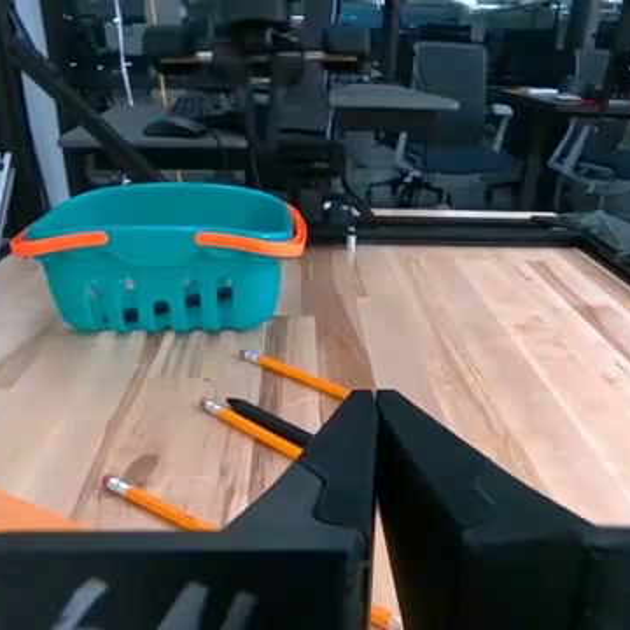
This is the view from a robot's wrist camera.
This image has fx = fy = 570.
[request] Could you check whether the gripper is right or left of the teal basket at 158,252 in this image?
[reply] right
[request] the move from the teal basket at 158,252 to the orange pencil at 216,410 in camera left/right, up/down, forward/back? (Unit: centimetres)
[reply] 5.5 centimetres to the right, 11.6 centimetres down, 4.9 centimetres back
